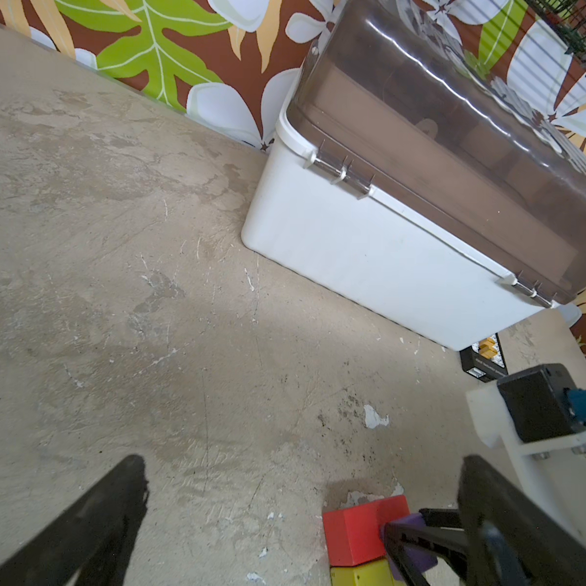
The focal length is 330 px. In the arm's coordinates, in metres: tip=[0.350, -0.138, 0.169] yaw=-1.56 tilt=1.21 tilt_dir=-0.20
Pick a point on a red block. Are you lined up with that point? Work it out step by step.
Red block: pixel (352, 526)
Going straight down, the gripper lands at: (176, 535)
Error right in the picture ≈ 0.110 m
Error up in the picture ≈ 0.006 m
Picture right, in the arm's axes = (cos(yaw), sin(yaw)) = (cos(-1.56), sin(-1.56)) = (0.011, -1.000)
Picture up, in the arm's axes = (-sin(yaw), cos(yaw)) = (1.000, 0.011)
Move = error right · picture right + error up · picture up = 0.110 · (0.011, -1.000) + 0.006 · (1.000, 0.011) = (0.007, -0.110) m
Goal = tip + move = (0.350, -0.138) + (0.007, -0.110) = (0.357, -0.248) m
Length of the move = √(0.007² + (-0.110)²) = 0.110 m
Lined up (within 0.02 m)? 0.110 ≥ 0.02, so no
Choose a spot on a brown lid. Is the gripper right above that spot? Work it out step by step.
Brown lid: pixel (453, 145)
Going straight down, the gripper lands at: (176, 535)
Error right in the picture ≈ 0.111 m
Error up in the picture ≈ 0.212 m
Picture right, in the arm's axes = (cos(yaw), sin(yaw)) = (cos(-1.56), sin(-1.56)) = (0.011, -1.000)
Picture up, in the arm's axes = (-sin(yaw), cos(yaw)) = (1.000, 0.011)
Move = error right · picture right + error up · picture up = 0.111 · (0.011, -1.000) + 0.212 · (1.000, 0.011) = (0.213, -0.109) m
Goal = tip + move = (0.350, -0.138) + (0.213, -0.109) = (0.563, -0.247) m
Length of the move = √(0.213² + (-0.109)²) = 0.239 m
Lined up (within 0.02 m)? 0.239 ≥ 0.02, so no
